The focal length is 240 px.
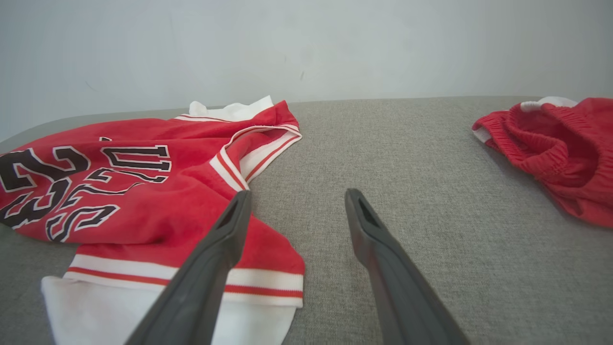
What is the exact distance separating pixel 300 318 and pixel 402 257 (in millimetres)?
80

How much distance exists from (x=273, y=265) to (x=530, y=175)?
0.719ft

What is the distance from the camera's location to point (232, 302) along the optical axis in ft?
0.439

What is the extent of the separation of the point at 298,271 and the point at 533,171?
0.610 ft

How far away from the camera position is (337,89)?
51.0 cm

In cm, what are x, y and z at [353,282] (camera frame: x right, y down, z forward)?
(2.8, 5.4, 13.8)

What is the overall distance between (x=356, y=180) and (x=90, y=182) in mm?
223

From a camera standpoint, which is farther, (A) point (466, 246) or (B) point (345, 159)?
(B) point (345, 159)

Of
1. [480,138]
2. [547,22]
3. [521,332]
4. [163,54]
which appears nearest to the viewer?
[521,332]

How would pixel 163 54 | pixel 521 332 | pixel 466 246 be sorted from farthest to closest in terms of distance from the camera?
1. pixel 163 54
2. pixel 466 246
3. pixel 521 332

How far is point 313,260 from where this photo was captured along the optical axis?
0.493 ft

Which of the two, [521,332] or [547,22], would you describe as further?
[547,22]

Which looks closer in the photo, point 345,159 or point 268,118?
point 345,159

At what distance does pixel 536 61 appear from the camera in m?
0.415

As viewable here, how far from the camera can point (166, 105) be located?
591 mm

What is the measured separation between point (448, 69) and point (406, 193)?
413mm

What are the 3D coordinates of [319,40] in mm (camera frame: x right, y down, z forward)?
(26, -299, 461)

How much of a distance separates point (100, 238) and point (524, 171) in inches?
12.10

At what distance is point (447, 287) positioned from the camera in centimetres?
13.1

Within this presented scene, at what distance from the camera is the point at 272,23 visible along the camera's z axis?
0.455 metres

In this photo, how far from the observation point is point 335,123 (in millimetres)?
286

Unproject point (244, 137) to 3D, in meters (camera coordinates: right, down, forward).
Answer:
(-0.063, -0.054, 0.237)

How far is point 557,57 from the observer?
405 mm
